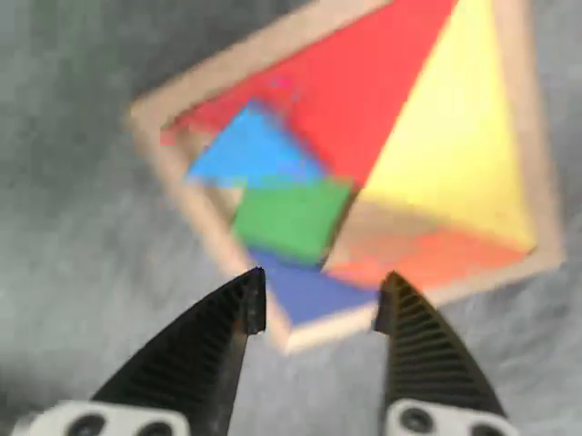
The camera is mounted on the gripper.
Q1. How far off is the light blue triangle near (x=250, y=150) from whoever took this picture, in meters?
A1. 0.142 meters

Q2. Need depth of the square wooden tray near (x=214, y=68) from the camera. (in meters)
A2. 0.136 meters

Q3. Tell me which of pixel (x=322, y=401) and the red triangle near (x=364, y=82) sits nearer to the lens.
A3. The red triangle near (x=364, y=82)

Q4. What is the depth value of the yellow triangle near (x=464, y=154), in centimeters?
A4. 14.1 centimeters

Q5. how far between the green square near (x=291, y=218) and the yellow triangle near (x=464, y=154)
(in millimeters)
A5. 65 millimeters

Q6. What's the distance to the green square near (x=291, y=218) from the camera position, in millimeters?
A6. 156 millimeters

